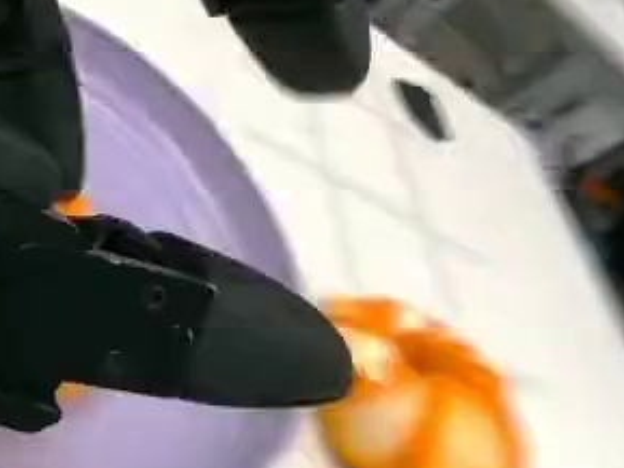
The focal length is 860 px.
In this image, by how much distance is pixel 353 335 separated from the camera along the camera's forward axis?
0.366 meters

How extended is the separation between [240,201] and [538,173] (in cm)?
50.4

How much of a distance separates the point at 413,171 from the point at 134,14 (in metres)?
0.235

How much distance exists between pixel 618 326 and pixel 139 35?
1.553 ft

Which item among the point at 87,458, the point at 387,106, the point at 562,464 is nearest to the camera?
the point at 87,458

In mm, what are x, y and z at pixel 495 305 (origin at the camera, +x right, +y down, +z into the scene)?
(113, 43, 559)

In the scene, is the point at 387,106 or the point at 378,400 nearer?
the point at 378,400

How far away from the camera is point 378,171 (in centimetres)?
54.6

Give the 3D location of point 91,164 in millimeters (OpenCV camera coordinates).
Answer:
(-86, -27, 327)

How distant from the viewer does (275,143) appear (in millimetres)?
465

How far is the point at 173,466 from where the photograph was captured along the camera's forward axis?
26.6cm

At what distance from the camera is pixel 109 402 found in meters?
0.276

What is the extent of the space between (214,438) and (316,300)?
132 mm

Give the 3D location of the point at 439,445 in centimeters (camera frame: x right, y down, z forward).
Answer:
(4.7, 8.0, 34.4)

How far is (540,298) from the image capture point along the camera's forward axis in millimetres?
625

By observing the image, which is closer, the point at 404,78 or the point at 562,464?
the point at 562,464

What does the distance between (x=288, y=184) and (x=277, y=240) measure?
3.72 inches

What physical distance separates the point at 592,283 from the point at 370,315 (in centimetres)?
39.3

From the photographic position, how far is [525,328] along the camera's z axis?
574mm

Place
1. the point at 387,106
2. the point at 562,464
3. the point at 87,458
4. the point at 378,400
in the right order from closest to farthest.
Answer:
the point at 87,458 < the point at 378,400 < the point at 562,464 < the point at 387,106

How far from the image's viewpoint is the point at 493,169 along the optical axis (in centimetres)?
71.4

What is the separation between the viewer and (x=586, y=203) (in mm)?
2950

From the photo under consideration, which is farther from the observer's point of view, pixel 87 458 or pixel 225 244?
pixel 225 244
